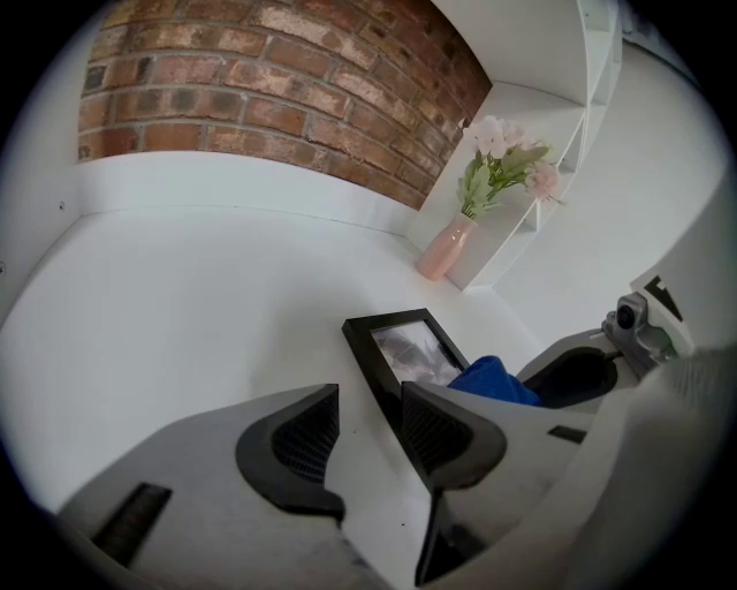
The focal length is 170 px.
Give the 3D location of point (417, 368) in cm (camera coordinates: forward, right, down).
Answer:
(13.6, 4.1, 6.1)

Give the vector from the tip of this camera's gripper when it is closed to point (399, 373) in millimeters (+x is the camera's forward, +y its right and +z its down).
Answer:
(14, 15, 7)

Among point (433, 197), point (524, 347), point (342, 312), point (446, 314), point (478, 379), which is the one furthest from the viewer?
point (433, 197)

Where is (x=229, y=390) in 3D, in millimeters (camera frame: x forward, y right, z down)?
(75, -78, 54)

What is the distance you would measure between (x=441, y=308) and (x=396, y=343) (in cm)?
14.1

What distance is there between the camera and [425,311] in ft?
0.656

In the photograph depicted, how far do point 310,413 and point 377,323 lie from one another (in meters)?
0.090

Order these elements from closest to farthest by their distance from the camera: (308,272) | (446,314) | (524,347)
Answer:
1. (308,272)
2. (446,314)
3. (524,347)

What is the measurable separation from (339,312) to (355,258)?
11.4 cm

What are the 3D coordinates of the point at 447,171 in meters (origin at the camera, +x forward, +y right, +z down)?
(0.357, 0.195, -0.307)

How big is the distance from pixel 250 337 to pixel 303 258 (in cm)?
11.5

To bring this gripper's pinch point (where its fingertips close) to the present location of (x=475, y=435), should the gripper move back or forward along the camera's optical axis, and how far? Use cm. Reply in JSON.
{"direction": "back", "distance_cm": 6.4}

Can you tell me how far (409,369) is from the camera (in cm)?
13.1

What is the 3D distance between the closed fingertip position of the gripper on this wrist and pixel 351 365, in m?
0.024

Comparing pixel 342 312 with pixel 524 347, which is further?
pixel 524 347

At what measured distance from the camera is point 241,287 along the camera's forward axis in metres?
0.129

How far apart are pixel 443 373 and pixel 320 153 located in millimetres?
426

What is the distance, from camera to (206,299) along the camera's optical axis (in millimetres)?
106

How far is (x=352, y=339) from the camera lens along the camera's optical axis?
13.1cm

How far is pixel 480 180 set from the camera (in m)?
0.175

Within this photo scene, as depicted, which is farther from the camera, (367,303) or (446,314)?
(446,314)

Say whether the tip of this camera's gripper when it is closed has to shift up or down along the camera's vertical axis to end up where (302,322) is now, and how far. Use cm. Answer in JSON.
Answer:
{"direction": "up", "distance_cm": 3.2}

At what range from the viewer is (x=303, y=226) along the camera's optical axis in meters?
0.257

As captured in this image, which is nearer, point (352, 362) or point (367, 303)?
point (352, 362)

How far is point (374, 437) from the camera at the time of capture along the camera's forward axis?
0.297ft

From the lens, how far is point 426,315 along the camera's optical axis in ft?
0.644

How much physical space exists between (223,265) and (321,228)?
0.176 m
